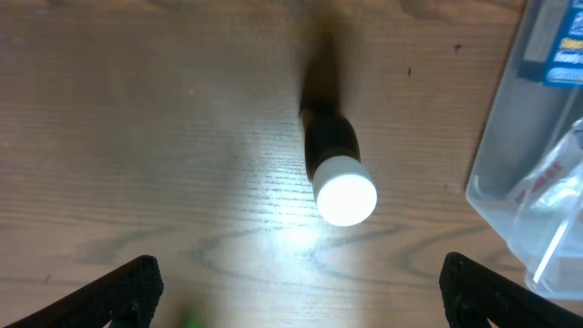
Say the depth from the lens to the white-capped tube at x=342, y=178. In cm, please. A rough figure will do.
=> 14 cm
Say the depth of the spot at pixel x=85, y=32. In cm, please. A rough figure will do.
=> 20 cm
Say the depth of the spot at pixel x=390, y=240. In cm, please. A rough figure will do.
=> 29 cm
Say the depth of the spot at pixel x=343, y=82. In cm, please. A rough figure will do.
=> 22 cm
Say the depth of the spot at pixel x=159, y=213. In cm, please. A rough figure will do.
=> 27 cm
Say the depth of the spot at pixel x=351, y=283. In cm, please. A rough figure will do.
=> 31 cm
